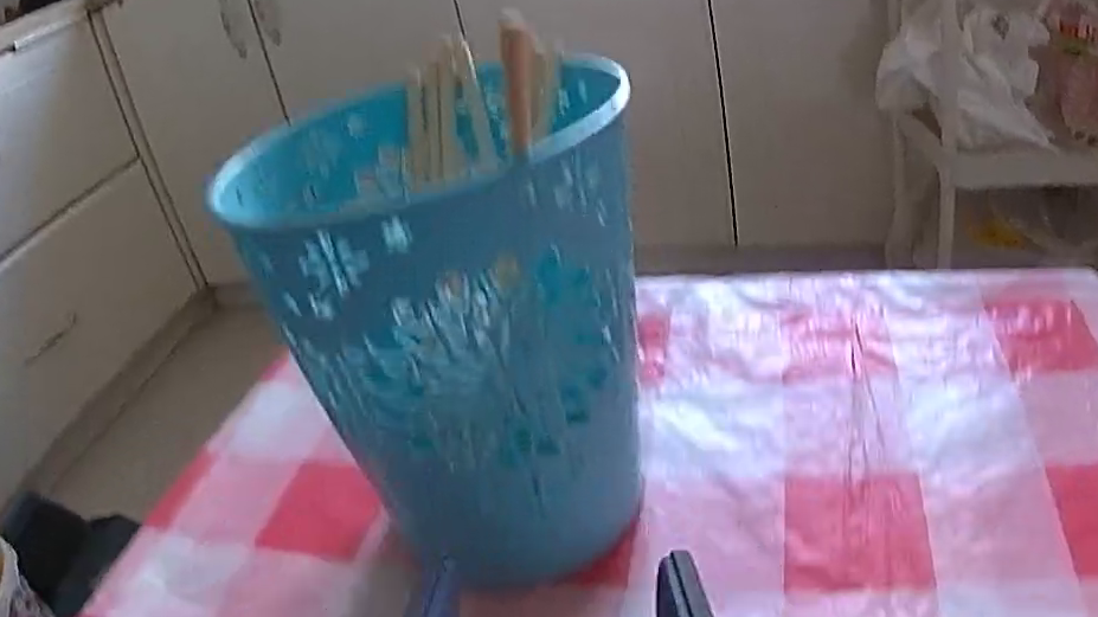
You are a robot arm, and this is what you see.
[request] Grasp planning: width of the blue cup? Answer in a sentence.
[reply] To grasp the blue cup, the gripper must open about 10.3 centimeters.
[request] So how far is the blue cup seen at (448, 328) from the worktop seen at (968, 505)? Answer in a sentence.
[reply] The straight-line distance between the blue cup and the worktop is 20.1 centimeters.
